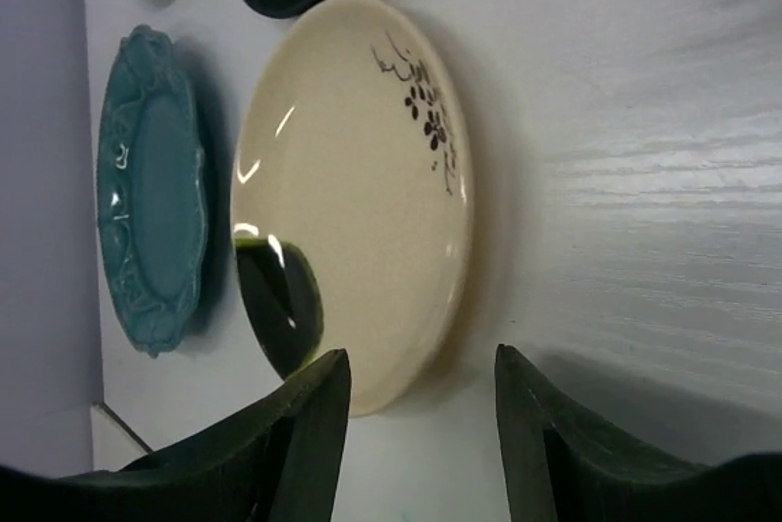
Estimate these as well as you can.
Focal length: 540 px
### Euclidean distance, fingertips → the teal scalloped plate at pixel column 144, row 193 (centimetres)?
~32.3 cm

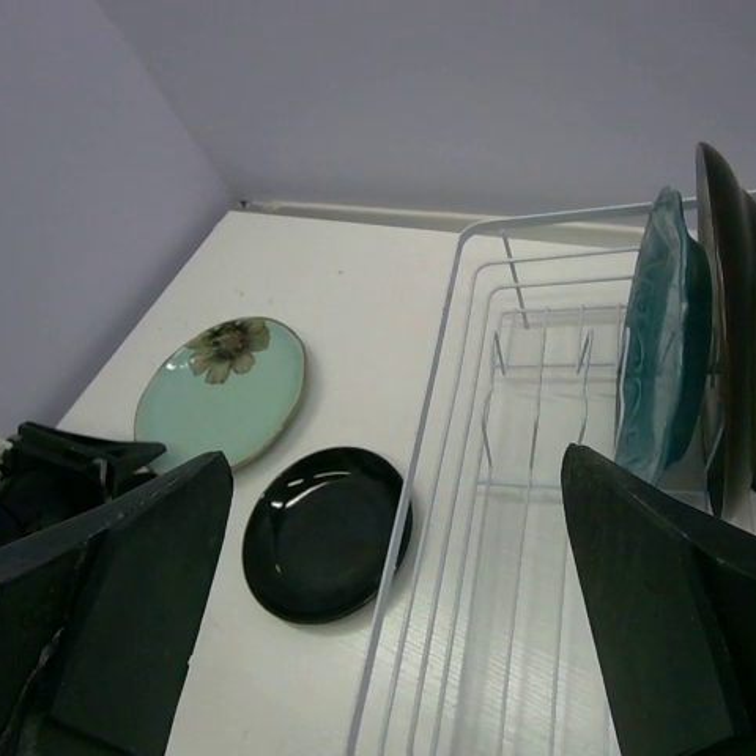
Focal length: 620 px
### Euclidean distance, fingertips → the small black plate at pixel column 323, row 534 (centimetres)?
~38.3 cm

